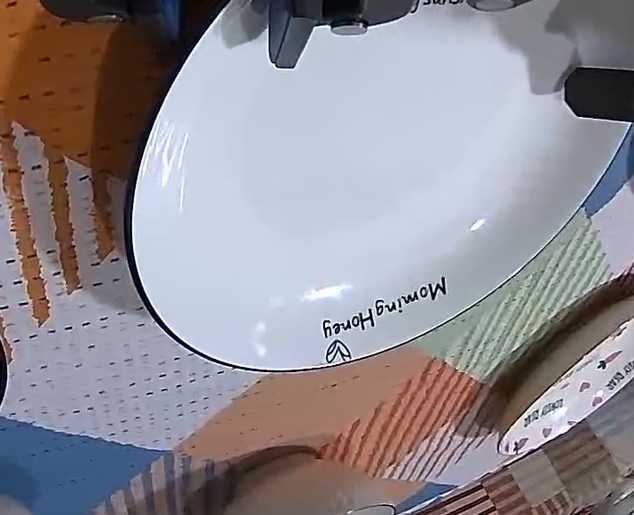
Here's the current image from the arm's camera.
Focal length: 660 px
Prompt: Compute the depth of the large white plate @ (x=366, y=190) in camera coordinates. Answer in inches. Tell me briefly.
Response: Somewhere near 9.5 in.

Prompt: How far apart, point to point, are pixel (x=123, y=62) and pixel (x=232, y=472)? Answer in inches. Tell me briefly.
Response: About 11.9 in, straight-line.

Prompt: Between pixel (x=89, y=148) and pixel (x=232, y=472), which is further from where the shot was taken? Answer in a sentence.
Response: Pixel (x=232, y=472) lies farther out.

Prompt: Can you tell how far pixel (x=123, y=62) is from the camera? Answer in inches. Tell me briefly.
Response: Close to 6.5 in.

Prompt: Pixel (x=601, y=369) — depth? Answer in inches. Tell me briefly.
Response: About 23.4 in from the camera.

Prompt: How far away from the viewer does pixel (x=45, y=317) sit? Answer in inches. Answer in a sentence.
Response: Its depth is about 8.9 in.

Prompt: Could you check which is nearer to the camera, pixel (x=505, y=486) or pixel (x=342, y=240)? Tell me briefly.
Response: Looks like pixel (x=342, y=240).

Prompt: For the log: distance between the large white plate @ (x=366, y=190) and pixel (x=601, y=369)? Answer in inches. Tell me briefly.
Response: 18.0 in or so.

